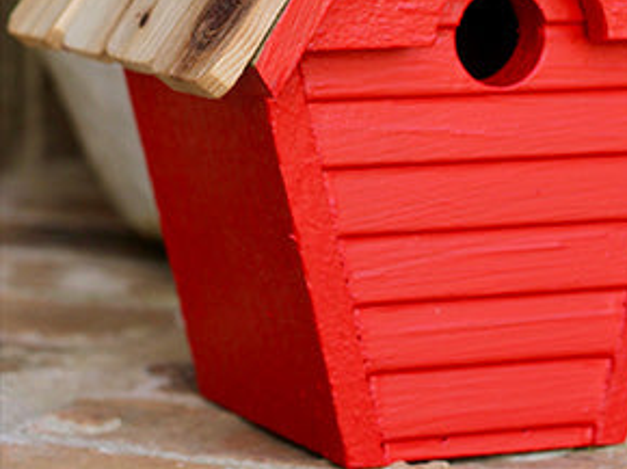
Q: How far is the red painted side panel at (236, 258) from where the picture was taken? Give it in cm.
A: About 80.9 cm.
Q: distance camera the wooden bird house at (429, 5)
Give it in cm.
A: The wooden bird house at (429, 5) sits about 76.3 cm away.
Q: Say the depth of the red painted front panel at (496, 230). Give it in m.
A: About 0.792 m.
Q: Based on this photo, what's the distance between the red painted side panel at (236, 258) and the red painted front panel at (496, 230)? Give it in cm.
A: The distance is about 8.2 cm.
